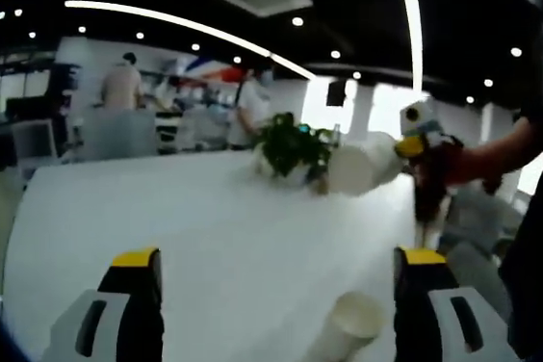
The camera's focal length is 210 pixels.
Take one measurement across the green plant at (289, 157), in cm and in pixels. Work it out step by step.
Physical span ~ 23.8 cm
Edges: (281, 175), (304, 124)
Apparent span = sqrt((304 - 281)**2 + (175 - 124)**2) = 56 px
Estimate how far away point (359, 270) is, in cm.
39.4
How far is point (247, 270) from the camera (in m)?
0.364
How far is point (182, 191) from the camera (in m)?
0.654
